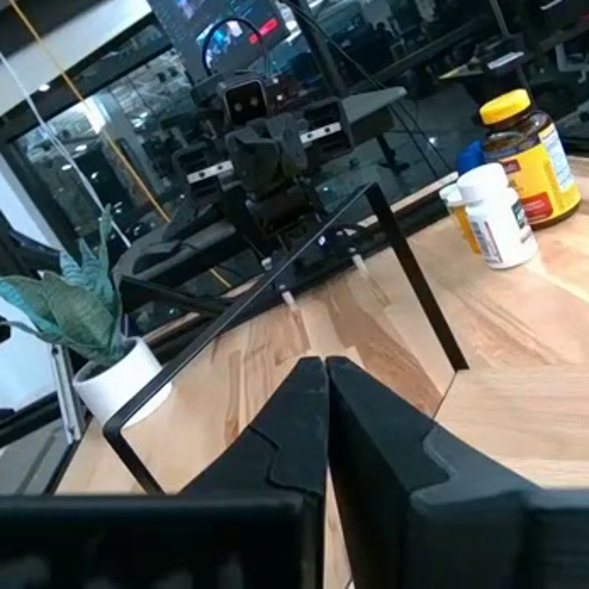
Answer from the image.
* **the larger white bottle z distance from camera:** 51.6 centimetres.
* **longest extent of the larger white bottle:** 9.9 centimetres.
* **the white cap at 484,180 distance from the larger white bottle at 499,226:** 4.5 centimetres.
